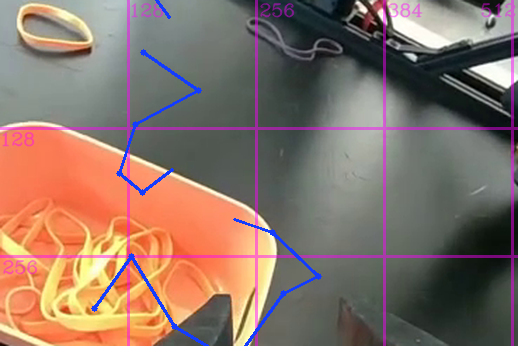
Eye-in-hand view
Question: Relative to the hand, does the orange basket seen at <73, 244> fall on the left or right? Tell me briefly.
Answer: Should be left.

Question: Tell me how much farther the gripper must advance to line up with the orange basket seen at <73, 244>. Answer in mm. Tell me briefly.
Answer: Close to 129mm.

